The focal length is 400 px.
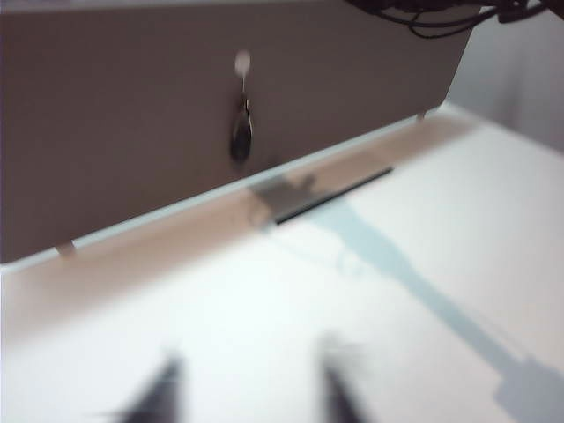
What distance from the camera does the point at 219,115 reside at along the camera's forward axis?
66.2cm

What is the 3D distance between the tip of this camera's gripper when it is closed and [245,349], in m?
0.468

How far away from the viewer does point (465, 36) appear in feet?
3.555

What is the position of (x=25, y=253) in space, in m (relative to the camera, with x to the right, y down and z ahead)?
(-0.371, 0.057, 0.566)

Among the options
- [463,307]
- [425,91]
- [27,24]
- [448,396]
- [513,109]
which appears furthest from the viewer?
[513,109]

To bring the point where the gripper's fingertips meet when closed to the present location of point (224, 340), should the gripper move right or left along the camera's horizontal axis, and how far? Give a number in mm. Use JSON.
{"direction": "left", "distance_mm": 79}

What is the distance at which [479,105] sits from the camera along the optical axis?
1.364 m

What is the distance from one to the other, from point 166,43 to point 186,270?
32.9cm

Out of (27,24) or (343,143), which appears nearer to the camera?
(27,24)

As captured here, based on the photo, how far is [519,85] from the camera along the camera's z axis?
1259 mm

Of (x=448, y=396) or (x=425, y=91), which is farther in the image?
(x=425, y=91)

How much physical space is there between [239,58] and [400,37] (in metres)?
0.439

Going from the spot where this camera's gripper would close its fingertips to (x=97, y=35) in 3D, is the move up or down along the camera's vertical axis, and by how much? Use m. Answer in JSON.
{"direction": "up", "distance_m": 0.244}

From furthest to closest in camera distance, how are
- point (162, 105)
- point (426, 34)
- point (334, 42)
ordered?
point (426, 34)
point (334, 42)
point (162, 105)

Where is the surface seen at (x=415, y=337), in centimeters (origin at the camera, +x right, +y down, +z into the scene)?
(18.5, 18.3, 58.9)

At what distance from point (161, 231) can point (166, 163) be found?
12.2 centimetres

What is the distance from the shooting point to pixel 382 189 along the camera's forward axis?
2.915ft

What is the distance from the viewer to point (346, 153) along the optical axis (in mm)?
992

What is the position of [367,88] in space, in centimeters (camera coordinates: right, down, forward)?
(17.6, -28.1, 90.9)

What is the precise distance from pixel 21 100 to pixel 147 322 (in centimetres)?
31.3

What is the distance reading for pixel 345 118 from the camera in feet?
3.006

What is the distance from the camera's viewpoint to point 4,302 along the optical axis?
21.28 inches

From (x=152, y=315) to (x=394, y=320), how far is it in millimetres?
353

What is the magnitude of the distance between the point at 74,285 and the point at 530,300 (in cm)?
72.6

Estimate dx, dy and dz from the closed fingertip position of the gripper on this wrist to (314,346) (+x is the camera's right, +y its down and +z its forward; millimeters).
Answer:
(43, 147, 458)

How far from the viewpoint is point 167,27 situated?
20.45 inches
